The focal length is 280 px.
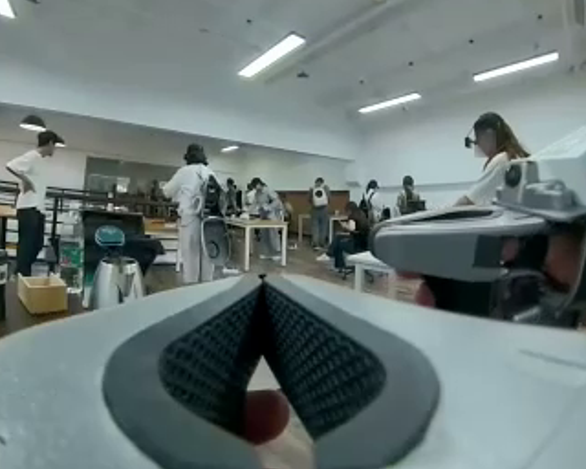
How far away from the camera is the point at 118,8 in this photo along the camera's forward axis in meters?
2.390

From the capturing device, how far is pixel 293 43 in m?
2.450

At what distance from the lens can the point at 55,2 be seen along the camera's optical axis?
2.019 metres

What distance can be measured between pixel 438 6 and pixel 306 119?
3434 mm

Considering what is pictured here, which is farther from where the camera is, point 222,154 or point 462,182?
point 222,154

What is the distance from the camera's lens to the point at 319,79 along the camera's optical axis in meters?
4.585

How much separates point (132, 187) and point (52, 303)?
590.2cm

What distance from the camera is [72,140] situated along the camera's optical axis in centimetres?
487.4

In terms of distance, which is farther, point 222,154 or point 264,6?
point 222,154

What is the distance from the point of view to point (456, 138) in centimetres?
474.9

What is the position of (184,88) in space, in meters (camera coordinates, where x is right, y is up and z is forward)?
(-1.807, 2.329, 3.880)

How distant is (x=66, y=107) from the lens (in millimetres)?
2866

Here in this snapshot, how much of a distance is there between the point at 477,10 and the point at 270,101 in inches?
150.24

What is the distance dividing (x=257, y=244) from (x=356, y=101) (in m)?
3.694

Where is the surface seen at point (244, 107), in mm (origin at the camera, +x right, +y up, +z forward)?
(-878, 2291, 4605)

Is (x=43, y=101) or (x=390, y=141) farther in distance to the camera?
(x=390, y=141)

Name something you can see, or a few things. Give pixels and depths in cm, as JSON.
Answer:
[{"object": "kettle", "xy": [110, 277], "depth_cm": 63.2}]

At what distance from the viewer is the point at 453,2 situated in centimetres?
236.1
